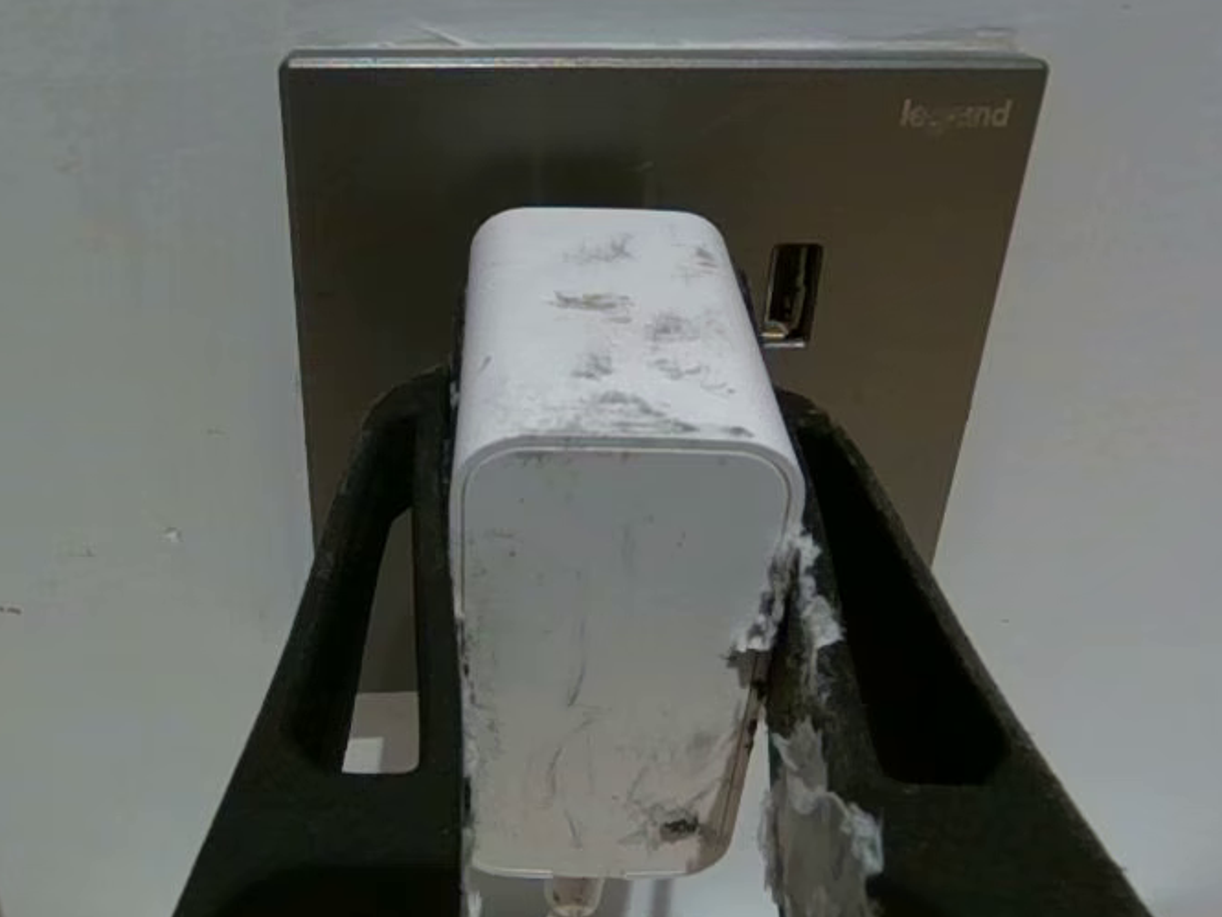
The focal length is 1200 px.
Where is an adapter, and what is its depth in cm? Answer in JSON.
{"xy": [612, 528], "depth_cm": 9.4}
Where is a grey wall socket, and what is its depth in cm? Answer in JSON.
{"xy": [901, 254], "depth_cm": 13.4}
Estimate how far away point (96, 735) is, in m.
0.18
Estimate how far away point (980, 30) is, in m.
0.13
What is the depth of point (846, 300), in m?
0.14
